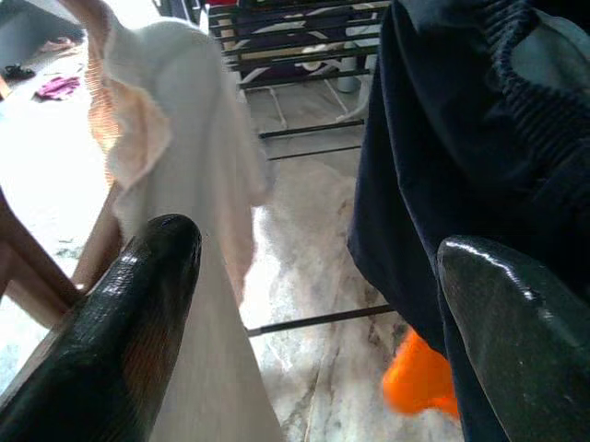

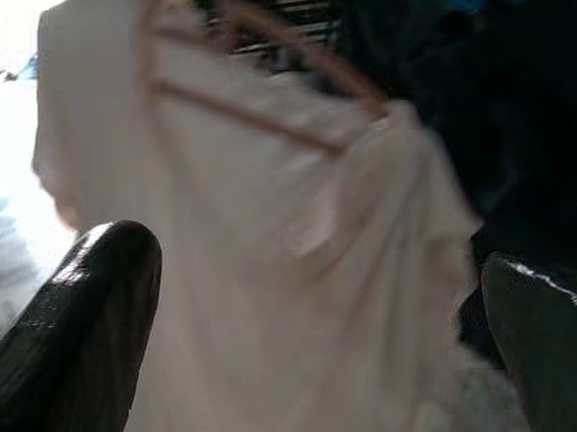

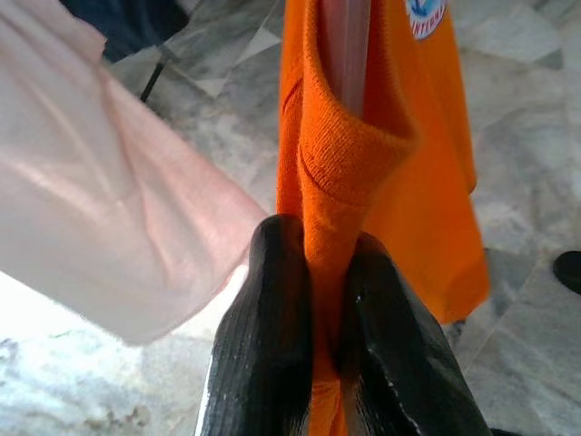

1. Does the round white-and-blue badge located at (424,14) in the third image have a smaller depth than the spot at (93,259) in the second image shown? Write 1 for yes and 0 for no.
0
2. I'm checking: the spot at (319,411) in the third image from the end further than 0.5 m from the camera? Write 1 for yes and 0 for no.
1
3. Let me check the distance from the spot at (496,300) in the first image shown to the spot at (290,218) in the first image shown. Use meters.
approx. 0.976 m
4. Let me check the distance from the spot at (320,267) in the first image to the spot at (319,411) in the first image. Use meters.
approx. 0.333 m
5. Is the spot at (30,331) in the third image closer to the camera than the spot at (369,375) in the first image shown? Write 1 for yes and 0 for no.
0
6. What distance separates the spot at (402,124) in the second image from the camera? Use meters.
approx. 0.305 m
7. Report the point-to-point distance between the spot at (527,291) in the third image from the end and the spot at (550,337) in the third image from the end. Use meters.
approx. 0.010 m
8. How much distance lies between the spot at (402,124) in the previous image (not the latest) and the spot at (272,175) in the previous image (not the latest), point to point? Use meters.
approx. 0.096 m
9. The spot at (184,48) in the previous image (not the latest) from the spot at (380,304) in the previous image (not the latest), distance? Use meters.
approx. 0.228 m
